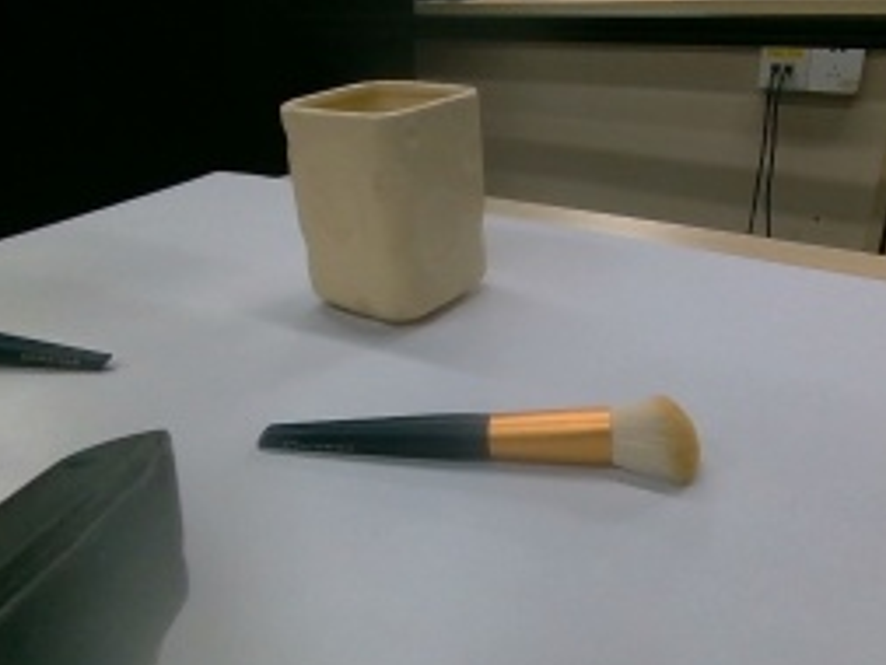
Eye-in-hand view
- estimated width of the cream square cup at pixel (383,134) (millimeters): 95
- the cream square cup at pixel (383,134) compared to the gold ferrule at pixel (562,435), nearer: gold ferrule
